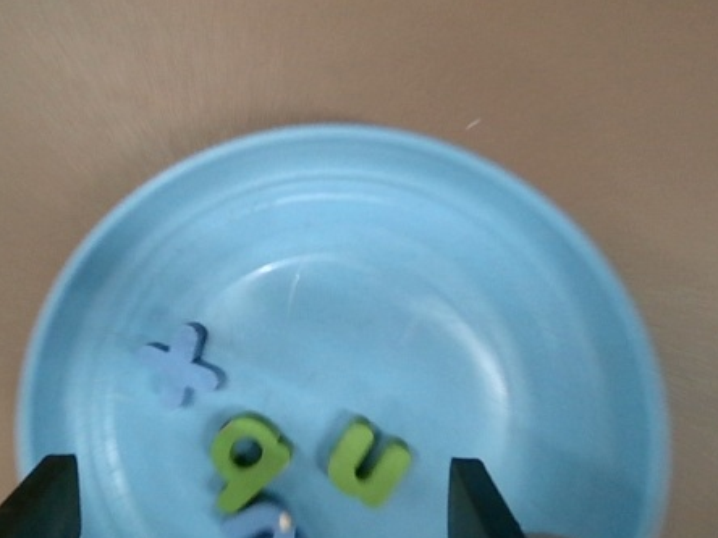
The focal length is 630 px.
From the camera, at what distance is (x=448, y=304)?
8.21 inches

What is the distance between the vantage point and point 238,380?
21.3 centimetres

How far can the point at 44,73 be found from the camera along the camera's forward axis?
0.207 m

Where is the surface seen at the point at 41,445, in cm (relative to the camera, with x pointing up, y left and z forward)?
(-5.8, 10.4, 19.8)

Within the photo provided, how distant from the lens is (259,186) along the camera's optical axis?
0.653 ft

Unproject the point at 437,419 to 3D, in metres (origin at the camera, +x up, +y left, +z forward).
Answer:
(-0.050, -0.026, 0.214)

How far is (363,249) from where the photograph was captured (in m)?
0.206

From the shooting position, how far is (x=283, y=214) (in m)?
0.202

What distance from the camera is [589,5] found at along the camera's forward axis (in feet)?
0.684

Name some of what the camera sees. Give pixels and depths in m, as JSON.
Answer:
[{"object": "blue plate", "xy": [460, 281], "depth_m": 0.206}]

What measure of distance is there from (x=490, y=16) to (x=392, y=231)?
0.078 m

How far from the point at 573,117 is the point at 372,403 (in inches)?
4.57

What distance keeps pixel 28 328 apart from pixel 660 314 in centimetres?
22.1

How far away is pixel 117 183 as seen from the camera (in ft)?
0.696
